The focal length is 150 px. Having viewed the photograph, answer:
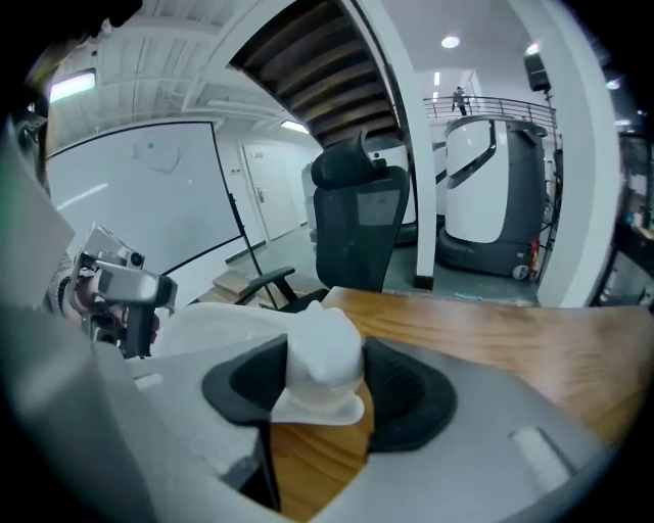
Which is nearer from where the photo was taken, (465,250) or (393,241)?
(393,241)

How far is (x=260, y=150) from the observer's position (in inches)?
95.13

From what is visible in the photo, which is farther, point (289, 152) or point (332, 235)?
point (289, 152)

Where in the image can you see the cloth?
[322,362]

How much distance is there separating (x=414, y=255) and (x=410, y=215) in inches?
19.47

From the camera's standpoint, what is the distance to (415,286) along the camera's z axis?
912 millimetres

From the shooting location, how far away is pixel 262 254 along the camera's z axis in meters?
2.314

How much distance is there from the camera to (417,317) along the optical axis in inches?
9.86

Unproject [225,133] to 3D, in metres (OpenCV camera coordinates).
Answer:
(-1.704, -2.136, 1.830)

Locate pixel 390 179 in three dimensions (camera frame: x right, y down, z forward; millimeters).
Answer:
(184, -240, 399)

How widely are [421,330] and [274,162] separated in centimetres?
350.7

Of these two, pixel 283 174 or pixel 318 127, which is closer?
pixel 318 127

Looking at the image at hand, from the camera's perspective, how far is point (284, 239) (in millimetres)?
2796

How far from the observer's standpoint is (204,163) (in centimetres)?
69.6

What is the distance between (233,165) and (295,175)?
1.461m

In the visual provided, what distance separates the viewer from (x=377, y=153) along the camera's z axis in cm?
117.4

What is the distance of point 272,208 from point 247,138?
4.676 ft

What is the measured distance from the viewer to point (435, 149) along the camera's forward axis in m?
1.216
